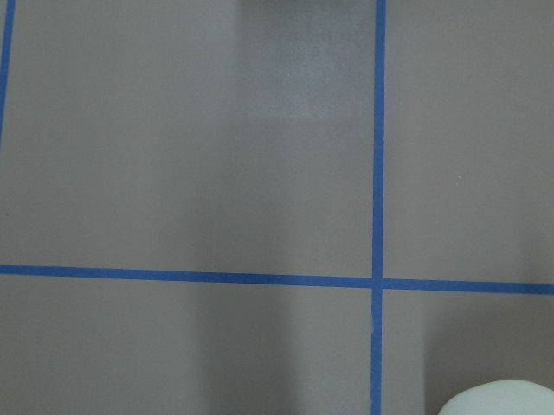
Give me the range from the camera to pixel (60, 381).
15.7 in
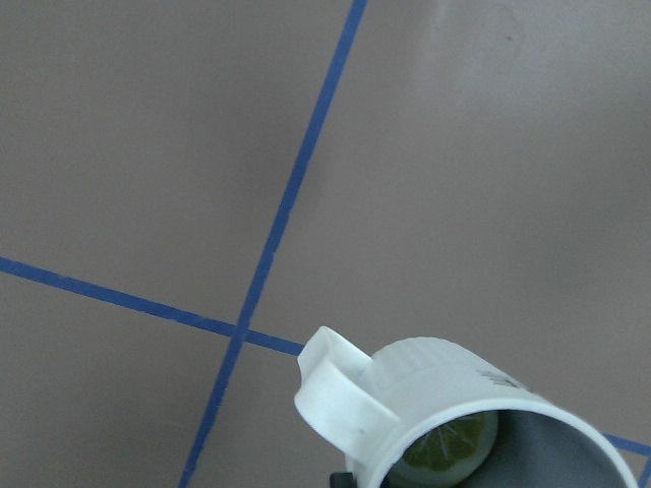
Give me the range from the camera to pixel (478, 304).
15.3 in
